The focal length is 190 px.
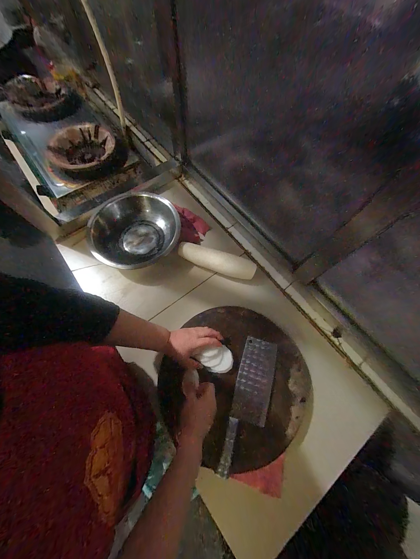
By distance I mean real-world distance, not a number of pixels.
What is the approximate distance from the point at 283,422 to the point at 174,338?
1.097ft

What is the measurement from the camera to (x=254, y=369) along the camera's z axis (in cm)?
51.1

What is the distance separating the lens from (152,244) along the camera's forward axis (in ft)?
2.229

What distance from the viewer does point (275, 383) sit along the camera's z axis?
50.3cm

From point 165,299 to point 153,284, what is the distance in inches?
2.49

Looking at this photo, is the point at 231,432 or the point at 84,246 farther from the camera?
the point at 84,246

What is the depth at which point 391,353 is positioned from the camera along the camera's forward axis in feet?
1.761

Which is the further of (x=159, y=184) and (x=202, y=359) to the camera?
(x=159, y=184)

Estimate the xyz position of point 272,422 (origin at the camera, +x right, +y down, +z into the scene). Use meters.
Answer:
(0.153, 0.350, 0.471)

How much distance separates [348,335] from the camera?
22.77 inches

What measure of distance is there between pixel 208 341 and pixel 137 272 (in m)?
0.332

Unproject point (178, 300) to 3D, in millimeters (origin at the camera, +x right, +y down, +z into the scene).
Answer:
(-100, 68, 615)

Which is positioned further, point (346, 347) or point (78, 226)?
point (78, 226)

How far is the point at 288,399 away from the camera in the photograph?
488 mm

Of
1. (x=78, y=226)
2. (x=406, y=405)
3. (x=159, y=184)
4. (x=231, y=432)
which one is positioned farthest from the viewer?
(x=159, y=184)

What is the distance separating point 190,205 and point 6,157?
996mm

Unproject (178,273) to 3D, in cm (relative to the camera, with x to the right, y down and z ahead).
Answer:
(-10.3, -1.9, 63.7)

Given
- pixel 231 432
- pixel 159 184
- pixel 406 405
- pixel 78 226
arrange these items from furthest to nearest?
pixel 159 184
pixel 78 226
pixel 406 405
pixel 231 432

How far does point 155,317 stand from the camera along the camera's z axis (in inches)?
23.42

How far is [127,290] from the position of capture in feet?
2.034

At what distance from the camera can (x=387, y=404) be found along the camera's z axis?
51.6cm

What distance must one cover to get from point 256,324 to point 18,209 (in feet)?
2.540

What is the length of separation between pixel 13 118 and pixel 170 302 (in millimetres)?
1136
